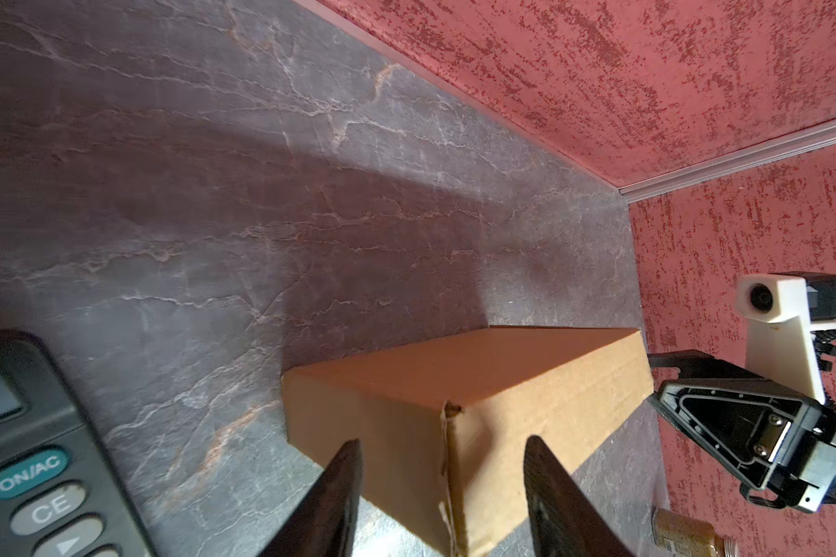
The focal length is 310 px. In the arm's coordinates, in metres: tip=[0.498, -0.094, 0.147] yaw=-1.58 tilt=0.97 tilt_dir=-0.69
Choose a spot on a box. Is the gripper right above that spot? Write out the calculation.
Box: pixel (444, 404)
Spot straight below the gripper: (440, 457)
Offset right in the image ≈ 0.002 m
Offset up in the image ≈ 0.014 m
Image right, in the arm's axes = (cos(yaw), sin(yaw)) = (cos(-1.58), sin(-1.58)) = (-0.009, -1.000)
Image up, in the arm's axes = (-sin(yaw), cos(yaw)) = (1.000, -0.009)
Move = offset right × image right + offset up × image up = 0.002 × (-0.009, -1.000) + 0.014 × (1.000, -0.009) = (0.014, -0.002) m
Goal = tip + move = (0.498, -0.094) + (0.014, -0.002) = (0.512, -0.096) m
Distance to move = √(0.014² + (-0.002)²) = 0.014 m
Lined up (within 0.02 m)? 0.014 < 0.02, so yes
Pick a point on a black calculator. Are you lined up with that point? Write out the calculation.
Black calculator: pixel (72, 527)
Spot straight below the gripper: (440, 457)
Offset right in the image ≈ -0.079 m
Offset up in the image ≈ -0.028 m
Image right, in the arm's axes = (cos(yaw), sin(yaw)) = (cos(-1.58), sin(-1.58)) = (-0.009, -1.000)
Image up, in the arm's axes = (-sin(yaw), cos(yaw)) = (1.000, -0.009)
Move = offset right × image right + offset up × image up = -0.079 × (-0.009, -1.000) + (-0.028) × (1.000, -0.009) = (-0.027, 0.079) m
Goal = tip + move = (0.498, -0.094) + (-0.027, 0.079) = (0.471, -0.015) m
Distance to move = √((-0.027)² + 0.079²) = 0.083 m
Lined up (within 0.02 m)? 0.083 ≥ 0.02, so no
